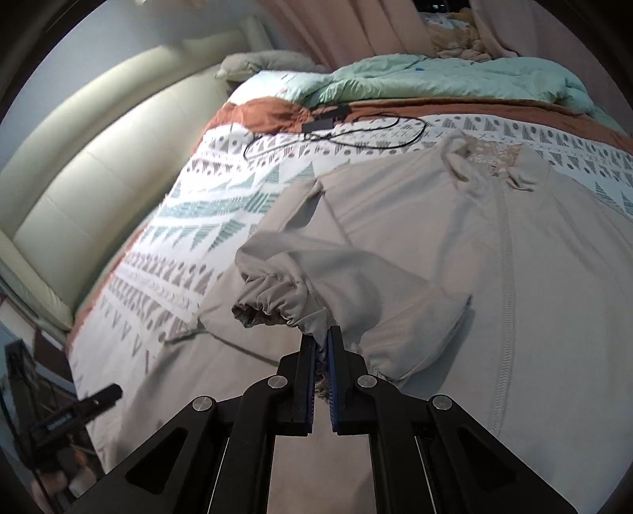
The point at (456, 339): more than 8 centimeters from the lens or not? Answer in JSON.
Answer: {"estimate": true}
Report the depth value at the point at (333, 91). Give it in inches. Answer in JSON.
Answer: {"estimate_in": 27.0}
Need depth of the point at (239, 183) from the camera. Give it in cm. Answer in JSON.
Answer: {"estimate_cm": 55.8}
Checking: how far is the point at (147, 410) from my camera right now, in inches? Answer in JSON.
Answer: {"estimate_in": 9.1}
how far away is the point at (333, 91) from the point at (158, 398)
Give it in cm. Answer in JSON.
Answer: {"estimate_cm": 96.2}
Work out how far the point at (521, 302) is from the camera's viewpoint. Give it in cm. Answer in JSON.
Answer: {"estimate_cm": 16.6}
